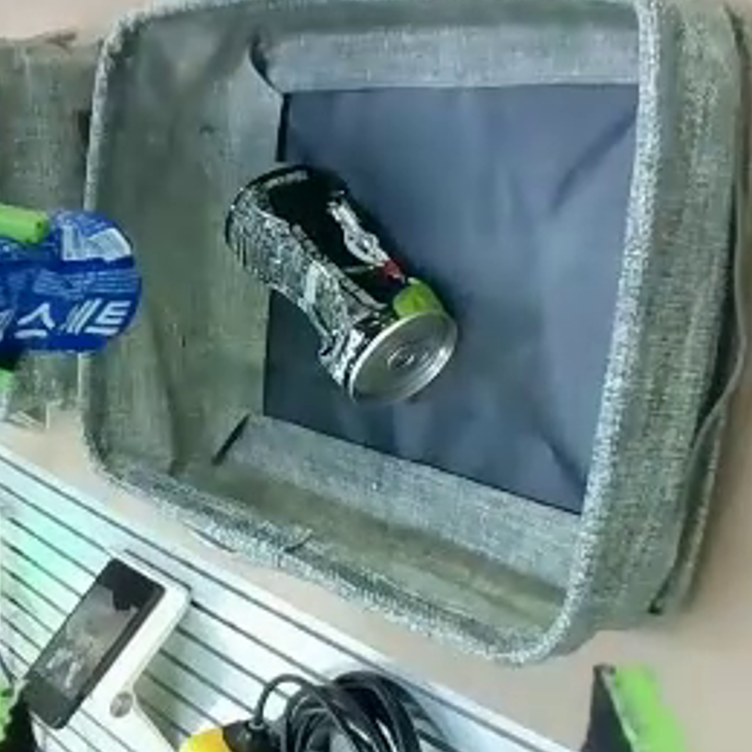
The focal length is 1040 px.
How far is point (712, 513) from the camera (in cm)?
34.7
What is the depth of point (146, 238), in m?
0.500
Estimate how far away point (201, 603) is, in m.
0.818
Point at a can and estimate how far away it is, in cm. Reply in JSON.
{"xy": [308, 244], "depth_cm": 43.2}
